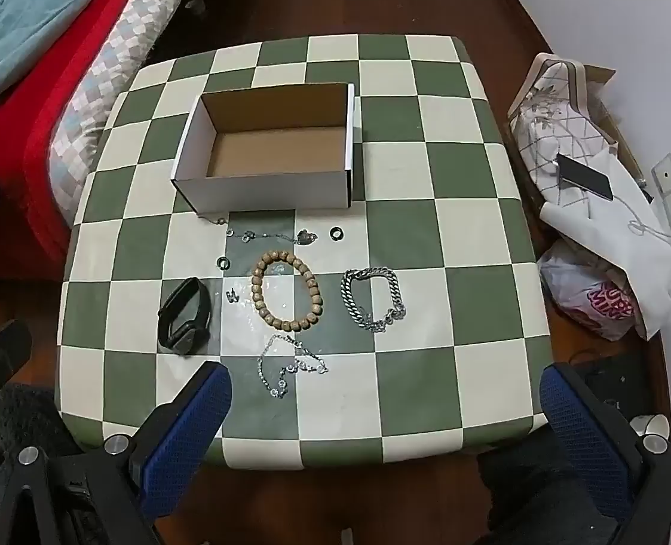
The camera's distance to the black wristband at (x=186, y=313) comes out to 35.4 cm.
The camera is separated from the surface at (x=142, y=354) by 34.2 cm.
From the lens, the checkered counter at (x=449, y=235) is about 36.4 cm away.
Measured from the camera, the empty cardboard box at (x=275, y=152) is 40.6 cm away.
